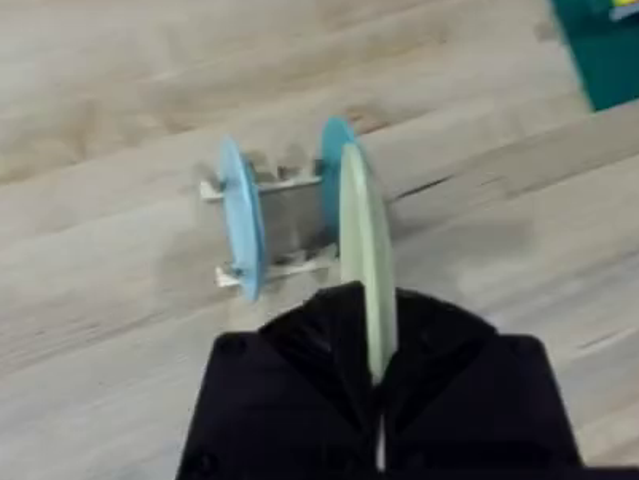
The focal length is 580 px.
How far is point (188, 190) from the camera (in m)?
0.460
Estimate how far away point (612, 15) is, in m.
0.478
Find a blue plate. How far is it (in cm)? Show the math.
Pixel: (244, 219)
Endpoints: (232, 141), (255, 299)
Size in the image = sqrt((255 - 232)**2 + (299 - 141)**2) = 160 px
Physical size ~ 10.1 cm
Depth = focal length * physical size / size in the image = 580 * 10.1 / 160 = 36.6 cm
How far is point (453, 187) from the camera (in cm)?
49.0
